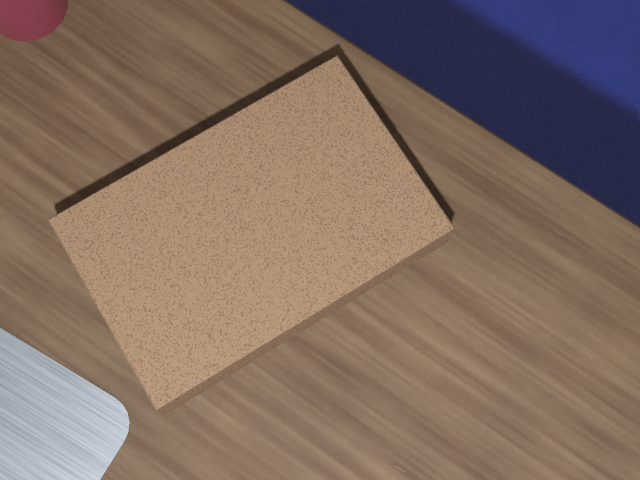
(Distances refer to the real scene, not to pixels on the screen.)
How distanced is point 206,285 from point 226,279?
0.010m

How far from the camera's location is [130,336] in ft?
1.533

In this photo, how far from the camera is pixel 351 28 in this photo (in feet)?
4.085

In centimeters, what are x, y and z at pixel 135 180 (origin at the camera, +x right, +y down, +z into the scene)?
(-9.5, -3.1, 48.8)

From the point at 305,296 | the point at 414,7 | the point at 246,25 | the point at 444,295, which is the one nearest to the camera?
the point at 305,296

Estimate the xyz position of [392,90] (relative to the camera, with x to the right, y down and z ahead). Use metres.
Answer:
(0.041, -0.084, 0.534)

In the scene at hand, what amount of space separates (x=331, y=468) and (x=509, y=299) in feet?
0.421

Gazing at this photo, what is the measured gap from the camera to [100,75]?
536 millimetres

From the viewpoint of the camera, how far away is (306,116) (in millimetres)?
498

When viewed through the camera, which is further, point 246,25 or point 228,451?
point 246,25

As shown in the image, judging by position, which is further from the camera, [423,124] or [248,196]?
[423,124]

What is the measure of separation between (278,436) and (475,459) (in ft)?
0.330

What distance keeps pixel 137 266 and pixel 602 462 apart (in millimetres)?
255

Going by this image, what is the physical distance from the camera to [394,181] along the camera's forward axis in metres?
0.488

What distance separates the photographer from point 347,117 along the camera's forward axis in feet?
1.632

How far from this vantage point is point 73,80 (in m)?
0.535

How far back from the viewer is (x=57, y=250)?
20.06 inches
